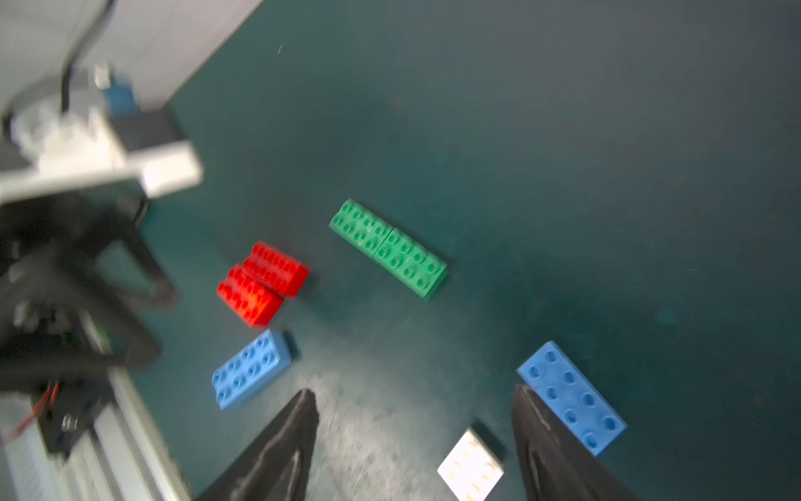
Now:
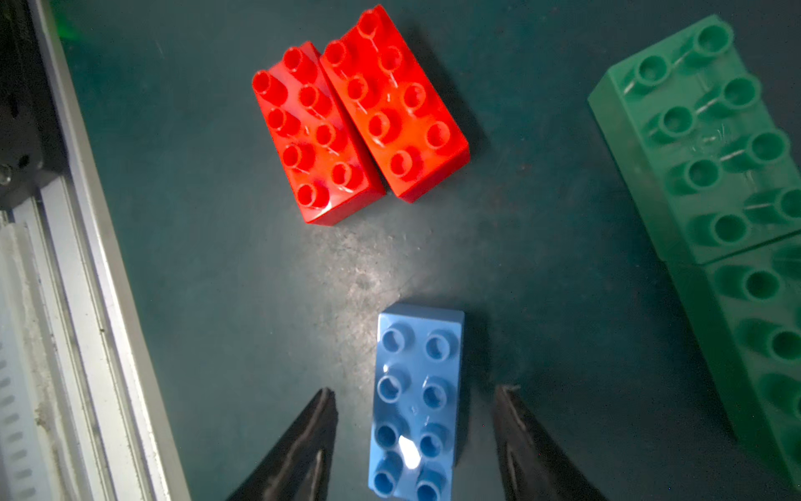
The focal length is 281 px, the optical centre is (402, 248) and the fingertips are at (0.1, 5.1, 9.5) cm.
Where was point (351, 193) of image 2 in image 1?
[265, 304]
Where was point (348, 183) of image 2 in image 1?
[262, 301]
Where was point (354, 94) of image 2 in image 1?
[256, 272]
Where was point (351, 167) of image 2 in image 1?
[262, 295]
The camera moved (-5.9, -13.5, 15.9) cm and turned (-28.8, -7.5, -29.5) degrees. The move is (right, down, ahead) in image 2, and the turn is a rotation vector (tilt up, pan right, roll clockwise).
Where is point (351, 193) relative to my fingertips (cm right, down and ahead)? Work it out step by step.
Same point in image 1: (265, 304)
Lens distortion: small, but non-square pixels can throw off triangulation
Depth by eye ≈ 11.3 cm
Right of the camera = (x − centre x) × depth ÷ focal length = (351 − 402) × 11.3 ÷ 281 = -2.1 cm
Down from the camera = (y − centre y) × depth ÷ focal length = (193 − 248) × 11.3 ÷ 281 = -2.2 cm
From the fingertips = (right, down, depth) − fingertips = (-2.1, -2.2, 11.3) − (0.1, 5.1, 9.5) = (-2.2, -7.3, 1.8) cm
Between the fingers? no
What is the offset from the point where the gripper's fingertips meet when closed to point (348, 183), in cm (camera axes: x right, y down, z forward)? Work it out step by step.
Same point in image 1: (262, 301)
Lens distortion: small, but non-square pixels can throw off triangulation
Depth by eye ≈ 11.1 cm
Right of the camera ≈ -2.1 cm
Down from the camera ≈ -2.4 cm
From the fingertips = (right, down, depth) − fingertips = (-2.1, -2.4, 11.1) − (0.1, 5.1, 9.5) = (-2.2, -7.5, 1.6) cm
Between the fingers? no
